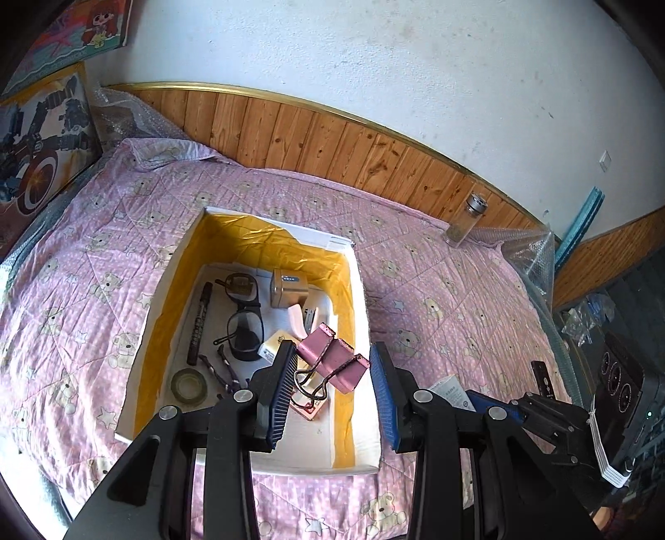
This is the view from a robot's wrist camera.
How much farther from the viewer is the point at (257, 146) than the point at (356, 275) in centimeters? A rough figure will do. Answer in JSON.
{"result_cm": 30}
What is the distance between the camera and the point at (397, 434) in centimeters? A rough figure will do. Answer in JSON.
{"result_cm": 7}
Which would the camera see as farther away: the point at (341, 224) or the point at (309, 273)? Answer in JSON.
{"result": "point at (341, 224)"}
